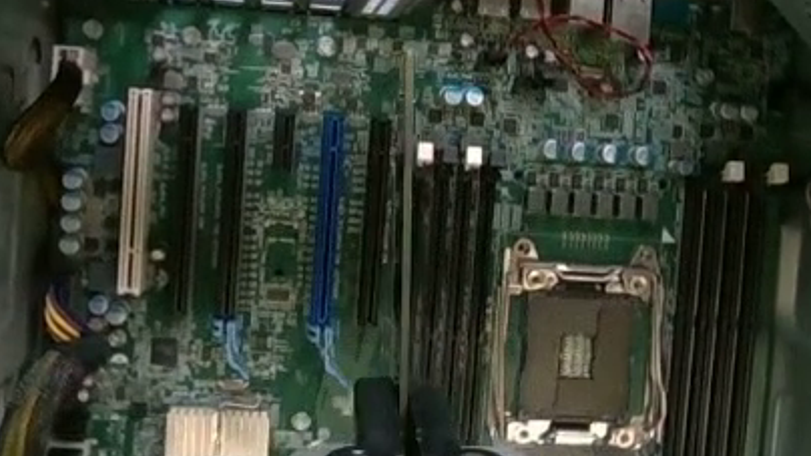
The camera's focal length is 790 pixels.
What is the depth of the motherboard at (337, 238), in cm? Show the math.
Actual size ≈ 28.0 cm
Edge pixels: (53, 252), (683, 222)
Size in pixels = √((683 - 53)² + (252 - 222)²) = 631 px
Distance from the camera = focal length × actual size / size in pixels = 790 × 28.0 / 631 = 35.1 cm
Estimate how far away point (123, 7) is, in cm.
34.2
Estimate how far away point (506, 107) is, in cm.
35.0
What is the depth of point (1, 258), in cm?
30.4
